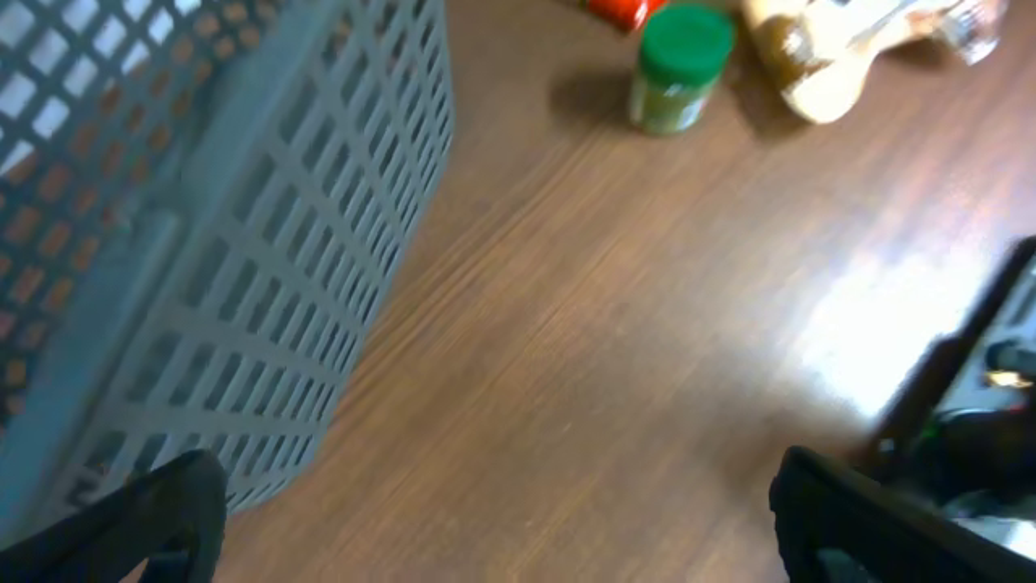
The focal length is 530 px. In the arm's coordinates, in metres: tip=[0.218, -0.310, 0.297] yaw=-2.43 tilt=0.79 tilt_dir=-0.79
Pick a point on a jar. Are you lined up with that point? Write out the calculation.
Jar: at (680, 65)
Where the gripper would land if it went straight down: (545, 477)
Error right in the image ≈ 0.102 m
Error up in the image ≈ 0.286 m
Image right, in the arm's axes = (cos(yaw), sin(yaw)) = (cos(-2.43), sin(-2.43)) = (-0.757, -0.653)
Image up, in the arm's axes = (-sin(yaw), cos(yaw)) = (0.653, -0.757)
Move = error right · image right + error up · image up = 0.102 · (-0.757, -0.653) + 0.286 · (0.653, -0.757) = (0.110, -0.283) m
Target = tip + move = (0.218, -0.310) + (0.110, -0.283) = (0.328, -0.593) m
Length of the move = √(0.110² + (-0.283)²) = 0.304 m
Lined up (within 0.02 m)? 0.304 ≥ 0.02, so no
